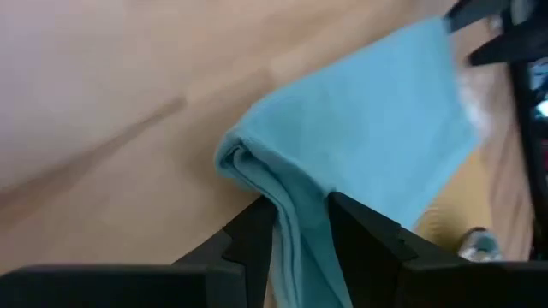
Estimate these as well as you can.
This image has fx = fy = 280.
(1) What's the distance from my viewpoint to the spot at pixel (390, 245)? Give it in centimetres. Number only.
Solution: 6.4
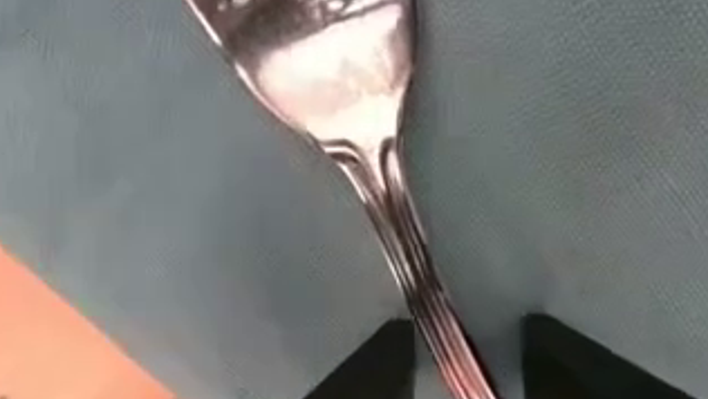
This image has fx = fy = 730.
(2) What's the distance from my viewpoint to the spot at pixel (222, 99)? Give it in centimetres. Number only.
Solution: 9.6
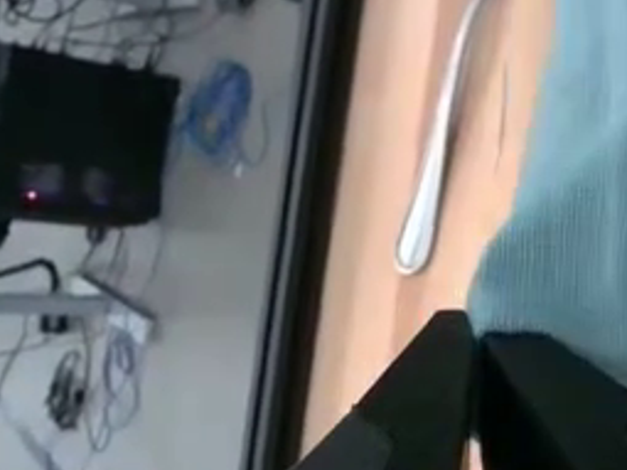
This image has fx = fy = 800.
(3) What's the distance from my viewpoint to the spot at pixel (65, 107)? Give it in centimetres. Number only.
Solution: 230.0
